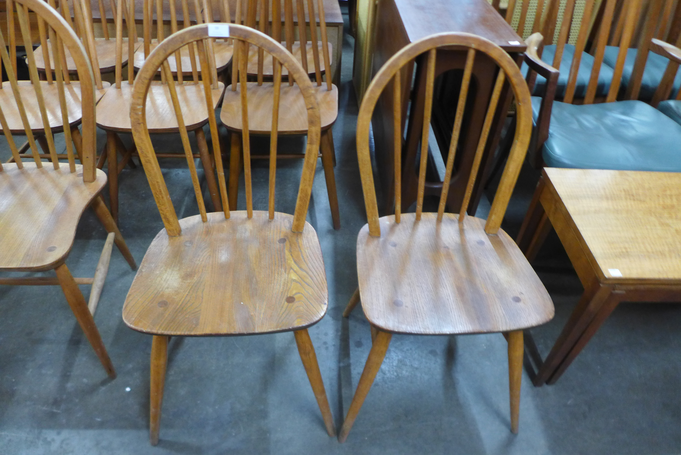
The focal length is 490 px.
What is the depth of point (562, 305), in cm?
142.2
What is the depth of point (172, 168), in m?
1.912
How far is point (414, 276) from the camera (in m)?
0.984
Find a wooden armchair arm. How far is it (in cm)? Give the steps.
Location: (547, 95)
Edge pixels: (538, 33), (540, 166)
Size in the image = √((540 − 538)² + (166 − 33)²) = 133 px
True size ≈ 36.5 cm
Depth = focal length × true size / size in the image = 490 × 36.5 / 133 = 134.5 cm
